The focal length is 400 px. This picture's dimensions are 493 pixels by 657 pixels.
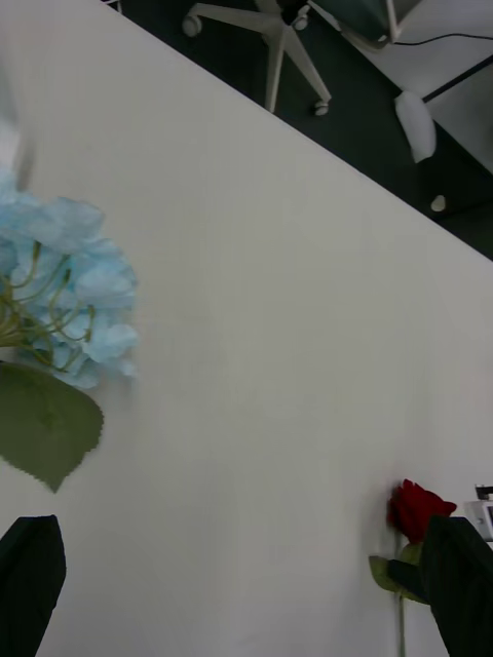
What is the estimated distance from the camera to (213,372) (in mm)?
395

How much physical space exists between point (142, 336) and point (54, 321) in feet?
0.279

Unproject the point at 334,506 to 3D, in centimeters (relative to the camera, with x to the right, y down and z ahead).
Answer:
(10.5, 20.9, 47.0)

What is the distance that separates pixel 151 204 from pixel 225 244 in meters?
0.087

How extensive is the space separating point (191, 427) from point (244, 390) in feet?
0.234

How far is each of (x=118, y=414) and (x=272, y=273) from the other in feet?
0.758

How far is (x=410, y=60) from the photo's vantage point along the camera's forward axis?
2026 millimetres

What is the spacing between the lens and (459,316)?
0.735 meters

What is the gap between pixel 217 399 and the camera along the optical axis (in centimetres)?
39.3

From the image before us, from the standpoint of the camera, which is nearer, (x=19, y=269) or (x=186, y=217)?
(x=19, y=269)

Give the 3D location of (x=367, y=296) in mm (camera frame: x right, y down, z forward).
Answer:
(173, -46, 568)

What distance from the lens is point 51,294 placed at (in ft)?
0.927

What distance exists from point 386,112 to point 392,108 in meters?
0.089

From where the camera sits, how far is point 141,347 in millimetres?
354

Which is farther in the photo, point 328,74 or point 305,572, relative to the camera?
point 328,74

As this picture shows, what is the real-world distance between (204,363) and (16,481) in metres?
0.180

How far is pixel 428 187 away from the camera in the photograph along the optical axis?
92.08 inches

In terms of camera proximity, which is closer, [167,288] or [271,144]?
[167,288]

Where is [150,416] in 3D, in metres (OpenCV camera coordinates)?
(-0.081, 0.076, 0.350)

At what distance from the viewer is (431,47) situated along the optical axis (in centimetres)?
195.6

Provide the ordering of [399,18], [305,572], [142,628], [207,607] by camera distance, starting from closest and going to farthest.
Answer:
[142,628] → [207,607] → [305,572] → [399,18]

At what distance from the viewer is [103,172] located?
13.98 inches

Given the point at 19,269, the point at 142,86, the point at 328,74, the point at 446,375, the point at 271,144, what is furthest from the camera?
the point at 328,74
